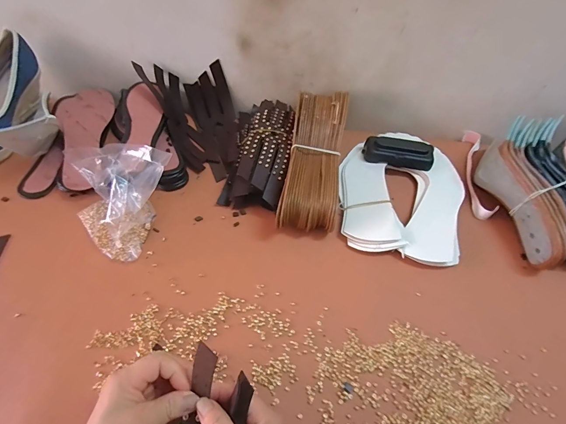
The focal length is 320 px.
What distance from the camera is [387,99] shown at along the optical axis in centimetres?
58.5

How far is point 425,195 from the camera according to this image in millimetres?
513

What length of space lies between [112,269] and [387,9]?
514 mm

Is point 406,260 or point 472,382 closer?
point 472,382

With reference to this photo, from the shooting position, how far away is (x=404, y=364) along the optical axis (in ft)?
1.202

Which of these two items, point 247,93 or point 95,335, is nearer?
point 95,335

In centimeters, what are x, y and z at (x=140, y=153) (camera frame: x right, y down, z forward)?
(-18.4, -7.4, 40.6)

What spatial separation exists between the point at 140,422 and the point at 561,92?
2.384 feet

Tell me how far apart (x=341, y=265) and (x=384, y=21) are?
0.351 meters

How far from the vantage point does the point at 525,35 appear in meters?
0.531

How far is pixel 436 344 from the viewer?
38.6 cm

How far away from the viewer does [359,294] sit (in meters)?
0.417

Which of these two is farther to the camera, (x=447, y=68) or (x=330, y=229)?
(x=447, y=68)

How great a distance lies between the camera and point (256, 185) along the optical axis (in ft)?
1.495

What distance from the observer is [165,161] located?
15.83 inches

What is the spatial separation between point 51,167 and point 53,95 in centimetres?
15.9

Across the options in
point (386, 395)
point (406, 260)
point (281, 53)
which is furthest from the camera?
point (281, 53)

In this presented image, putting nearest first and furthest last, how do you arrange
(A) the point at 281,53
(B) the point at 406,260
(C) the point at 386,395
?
(C) the point at 386,395
(B) the point at 406,260
(A) the point at 281,53

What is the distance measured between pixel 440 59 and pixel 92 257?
23.33 inches

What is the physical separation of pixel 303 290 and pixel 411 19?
40.9 centimetres

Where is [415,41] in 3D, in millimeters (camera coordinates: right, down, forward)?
(193, -250, 522)

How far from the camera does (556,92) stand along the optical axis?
564mm

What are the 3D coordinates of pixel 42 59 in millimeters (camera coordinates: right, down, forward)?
(-417, -261, 544)
